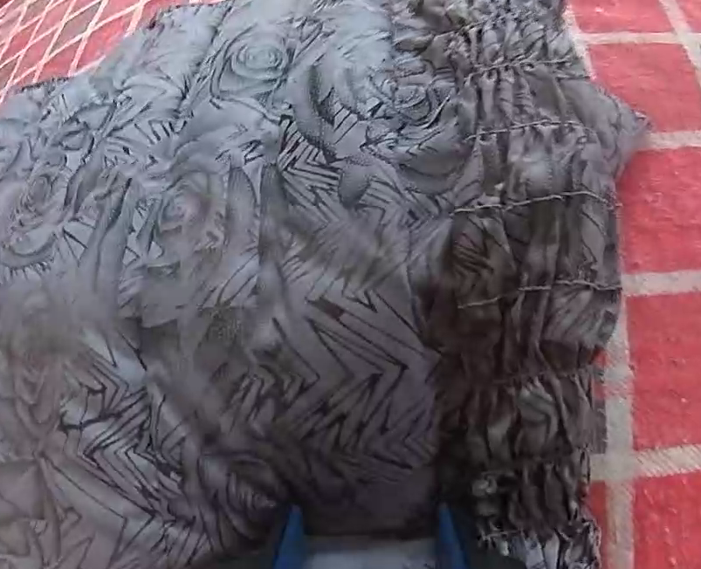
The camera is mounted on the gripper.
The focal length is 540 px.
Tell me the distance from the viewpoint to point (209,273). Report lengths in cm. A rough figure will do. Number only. 12
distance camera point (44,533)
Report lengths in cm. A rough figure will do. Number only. 11
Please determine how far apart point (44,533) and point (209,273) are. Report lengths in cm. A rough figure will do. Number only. 8
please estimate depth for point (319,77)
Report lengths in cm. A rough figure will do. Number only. 13
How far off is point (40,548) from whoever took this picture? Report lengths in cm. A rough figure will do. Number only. 11
